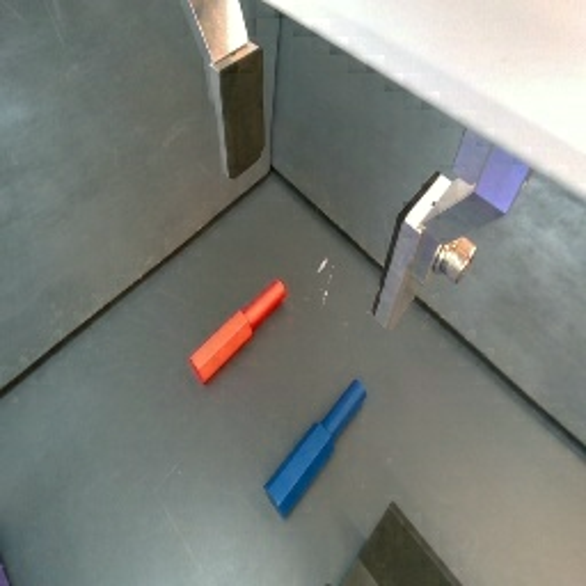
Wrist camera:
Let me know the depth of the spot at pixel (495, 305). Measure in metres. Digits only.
0.318

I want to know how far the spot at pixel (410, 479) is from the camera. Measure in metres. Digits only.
0.279

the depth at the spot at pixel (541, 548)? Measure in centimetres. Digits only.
25.8

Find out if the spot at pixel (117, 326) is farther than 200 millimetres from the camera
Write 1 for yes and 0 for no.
1

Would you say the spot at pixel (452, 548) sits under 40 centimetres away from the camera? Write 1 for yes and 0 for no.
1

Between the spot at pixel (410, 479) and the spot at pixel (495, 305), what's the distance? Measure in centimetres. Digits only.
14.1

